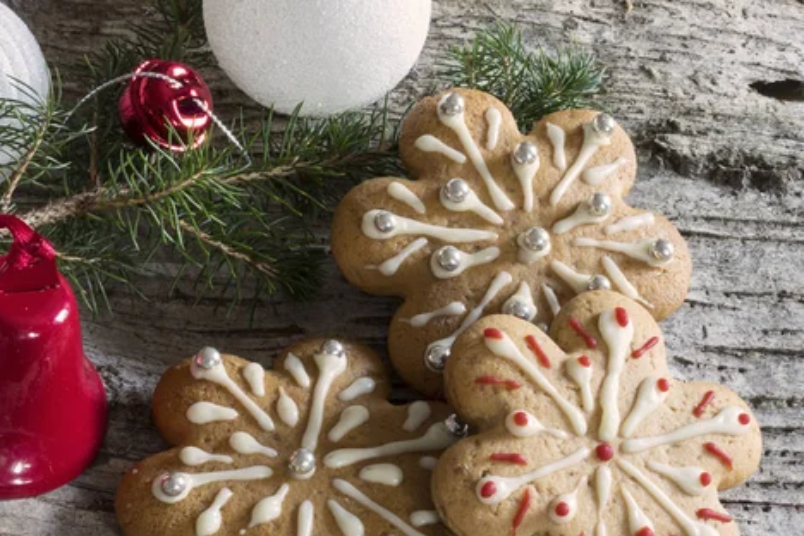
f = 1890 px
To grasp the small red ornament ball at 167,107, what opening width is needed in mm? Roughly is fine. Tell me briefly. It's about 23 millimetres across.
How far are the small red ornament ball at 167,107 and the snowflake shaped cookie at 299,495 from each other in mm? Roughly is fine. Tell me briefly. Straight line: 103 millimetres.
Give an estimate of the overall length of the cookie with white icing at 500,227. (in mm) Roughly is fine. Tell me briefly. Looks like 82 millimetres.
